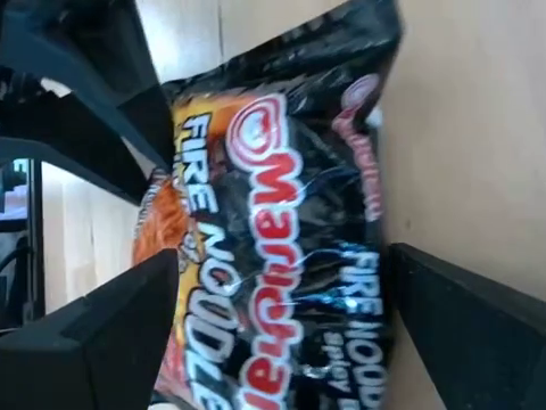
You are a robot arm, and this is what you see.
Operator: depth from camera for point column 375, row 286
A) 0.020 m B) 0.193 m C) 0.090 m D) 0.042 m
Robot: C
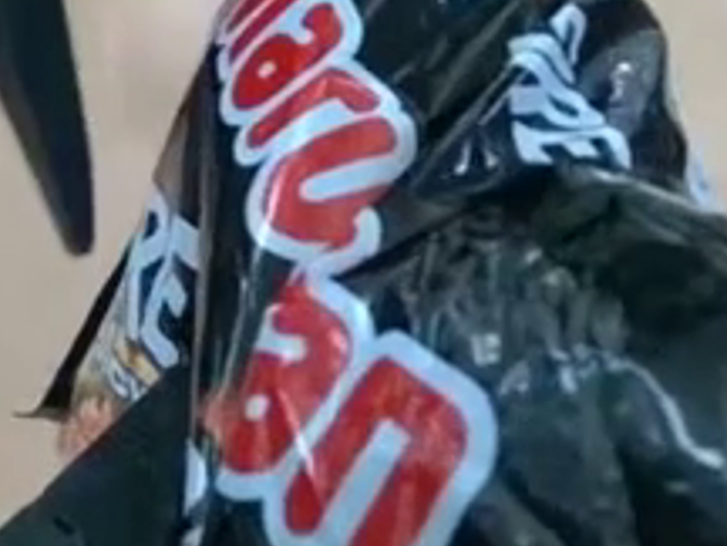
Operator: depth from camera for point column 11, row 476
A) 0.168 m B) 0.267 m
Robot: B
